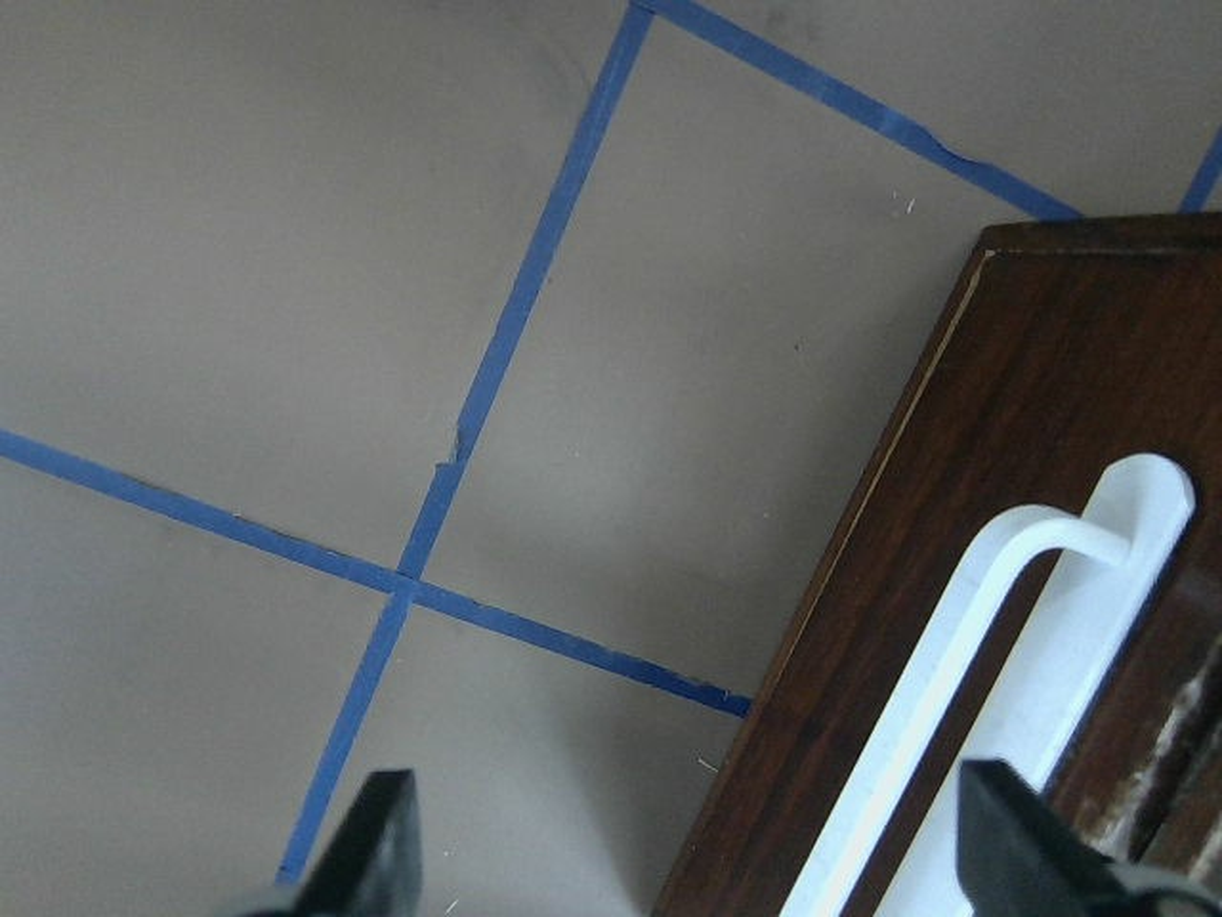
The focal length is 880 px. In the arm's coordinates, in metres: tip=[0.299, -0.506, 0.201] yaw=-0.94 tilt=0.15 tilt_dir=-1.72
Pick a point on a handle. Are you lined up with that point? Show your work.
Handle: pixel (1047, 675)
Spot straight below the gripper: (592, 503)
Offset right in the image ≈ 0.099 m
Offset up in the image ≈ -0.005 m
Image right, in the arm's axes = (cos(yaw), sin(yaw)) = (cos(-0.94), sin(-0.94)) = (0.590, -0.808)
Image up, in the arm's axes = (-sin(yaw), cos(yaw)) = (0.808, 0.590)
Move = offset right × image right + offset up × image up = 0.099 × (0.590, -0.808) + (-0.005) × (0.808, 0.590) = (0.054, -0.083) m
Goal = tip + move = (0.299, -0.506) + (0.054, -0.083) = (0.353, -0.589) m
Distance to move = √(0.054² + (-0.083)²) = 0.099 m
Lined up (within 0.02 m)? 0.099 ≥ 0.02, so no
